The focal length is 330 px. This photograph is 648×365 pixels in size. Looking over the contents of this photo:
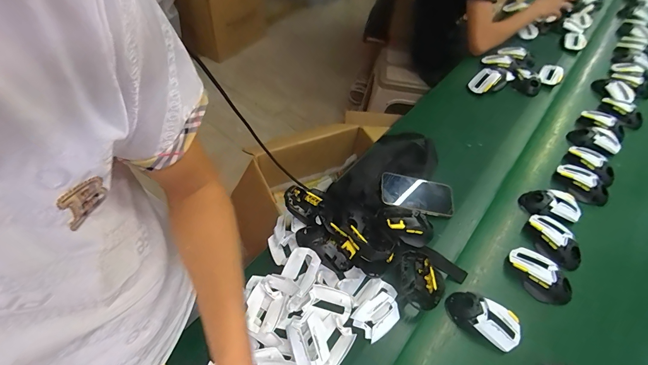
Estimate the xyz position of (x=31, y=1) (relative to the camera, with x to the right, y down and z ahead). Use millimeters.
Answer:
(-153, -94, 174)

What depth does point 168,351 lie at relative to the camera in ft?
1.446

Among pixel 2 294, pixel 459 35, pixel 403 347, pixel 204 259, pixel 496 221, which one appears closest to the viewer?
pixel 2 294

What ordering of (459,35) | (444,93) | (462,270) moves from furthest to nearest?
(459,35) → (444,93) → (462,270)

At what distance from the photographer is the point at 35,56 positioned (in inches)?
7.28

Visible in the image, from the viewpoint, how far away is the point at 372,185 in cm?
65.3

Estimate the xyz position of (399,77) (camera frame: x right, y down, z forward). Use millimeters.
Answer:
(319, -445, 1411)

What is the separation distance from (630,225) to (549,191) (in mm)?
642

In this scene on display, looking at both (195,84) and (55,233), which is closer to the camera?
(55,233)

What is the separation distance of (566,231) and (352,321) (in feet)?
1.534

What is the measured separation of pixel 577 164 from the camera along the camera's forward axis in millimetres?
779

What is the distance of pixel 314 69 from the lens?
209.9 cm

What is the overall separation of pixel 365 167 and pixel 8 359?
585mm

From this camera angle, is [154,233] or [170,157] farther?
[154,233]

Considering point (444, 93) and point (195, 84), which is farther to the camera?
point (444, 93)

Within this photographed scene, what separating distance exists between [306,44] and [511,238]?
1887mm

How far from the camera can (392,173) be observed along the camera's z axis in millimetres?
692

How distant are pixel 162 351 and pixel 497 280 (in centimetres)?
57.1

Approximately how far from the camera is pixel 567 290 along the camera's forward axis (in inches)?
23.11

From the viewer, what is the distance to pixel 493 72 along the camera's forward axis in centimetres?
92.1

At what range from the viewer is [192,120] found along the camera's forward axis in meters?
0.328

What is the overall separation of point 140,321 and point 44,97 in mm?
272

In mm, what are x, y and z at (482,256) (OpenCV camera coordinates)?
(312, 147, 645)
